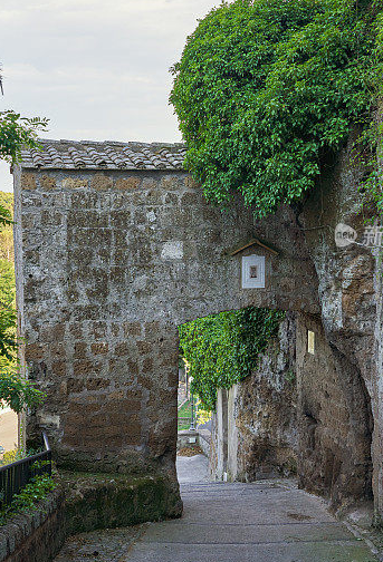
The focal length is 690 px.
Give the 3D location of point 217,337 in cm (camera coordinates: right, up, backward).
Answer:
(59, -127, -1574)

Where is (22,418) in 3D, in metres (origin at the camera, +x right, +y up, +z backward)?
(-2.20, -1.79, -9.18)

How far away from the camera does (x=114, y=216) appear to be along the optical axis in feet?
29.4

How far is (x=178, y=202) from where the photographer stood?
29.8ft

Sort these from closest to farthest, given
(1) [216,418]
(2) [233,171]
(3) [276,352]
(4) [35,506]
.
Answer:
(4) [35,506]
(2) [233,171]
(3) [276,352]
(1) [216,418]

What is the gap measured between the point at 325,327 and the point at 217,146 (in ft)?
9.15

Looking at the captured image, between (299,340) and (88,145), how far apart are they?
5.34m

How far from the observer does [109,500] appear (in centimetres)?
861

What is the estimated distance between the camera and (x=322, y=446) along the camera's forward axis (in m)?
11.2

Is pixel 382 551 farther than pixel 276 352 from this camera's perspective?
No

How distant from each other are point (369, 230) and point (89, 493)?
14.9 ft

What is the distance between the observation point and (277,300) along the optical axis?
951 cm

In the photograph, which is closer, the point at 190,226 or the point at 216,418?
the point at 190,226

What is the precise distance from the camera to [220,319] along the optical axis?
15.5m

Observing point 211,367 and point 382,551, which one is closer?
point 382,551

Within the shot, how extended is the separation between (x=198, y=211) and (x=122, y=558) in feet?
14.0

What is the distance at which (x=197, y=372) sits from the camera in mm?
17540

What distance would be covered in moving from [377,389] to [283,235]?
250 centimetres

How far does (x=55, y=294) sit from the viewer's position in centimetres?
888

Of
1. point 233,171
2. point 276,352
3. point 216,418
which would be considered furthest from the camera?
point 216,418

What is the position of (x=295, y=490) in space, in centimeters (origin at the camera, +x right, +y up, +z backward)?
(190, -380, -1278)

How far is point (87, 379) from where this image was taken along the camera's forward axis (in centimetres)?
904

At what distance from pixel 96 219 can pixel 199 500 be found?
5283 mm
